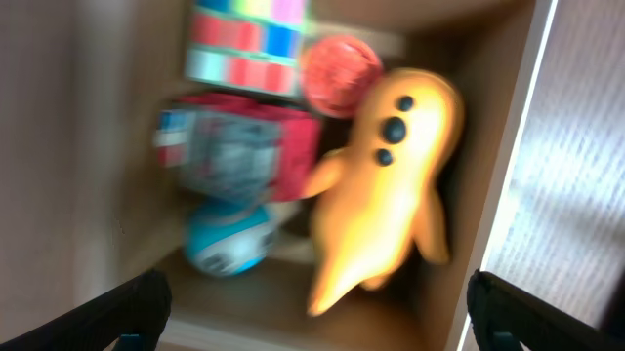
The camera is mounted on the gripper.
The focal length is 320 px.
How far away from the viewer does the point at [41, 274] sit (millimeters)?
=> Depth: 278 mm.
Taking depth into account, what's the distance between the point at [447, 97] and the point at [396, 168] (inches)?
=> My estimate is 1.8 in.
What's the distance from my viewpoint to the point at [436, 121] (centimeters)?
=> I'd say 16.5 cm.
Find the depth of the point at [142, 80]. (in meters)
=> It's about 0.242 m away.
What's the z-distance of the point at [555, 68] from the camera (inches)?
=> The camera is 8.5 in from the point at [555, 68].
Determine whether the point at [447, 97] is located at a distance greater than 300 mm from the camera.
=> no
